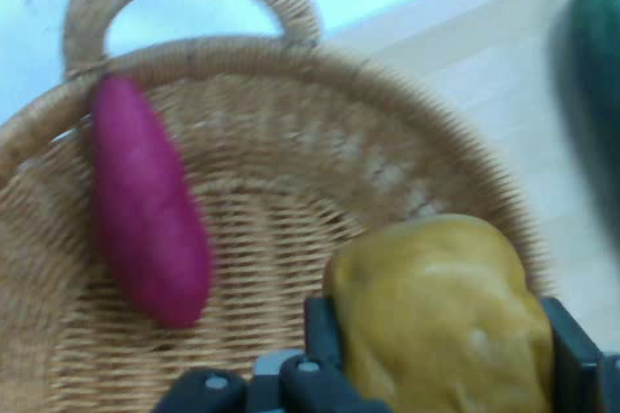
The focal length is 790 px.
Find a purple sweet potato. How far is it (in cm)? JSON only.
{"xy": [149, 226], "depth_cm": 33.8}
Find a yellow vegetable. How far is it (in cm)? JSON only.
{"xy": [446, 331], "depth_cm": 15.6}
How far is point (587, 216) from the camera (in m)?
0.393
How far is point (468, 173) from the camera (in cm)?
32.8
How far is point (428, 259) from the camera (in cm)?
16.6
